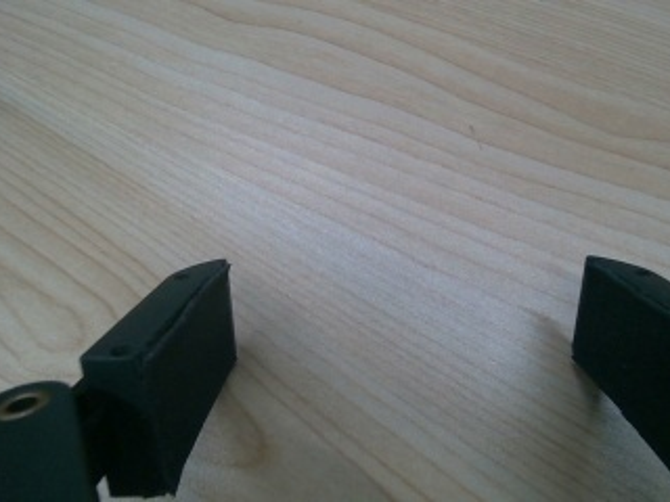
what depth is point (15, 187) at
Give it in inches. Just the number. 5.2
What's the distance from my viewpoint to point (34, 231) in inches? Just the number. 4.9
Is point (304, 107) out past 3 inches from the camera? Write 1 for yes and 0 for no. 1
How far would I have to move to get from point (15, 187) to point (34, 231) in a straight line in inches? Just the number. 0.7
I want to know how far point (488, 423) is from the camera. Give it in inches. Just the number. 3.7
What depth does the camera see point (57, 293) at in inches? Just the number. 4.5
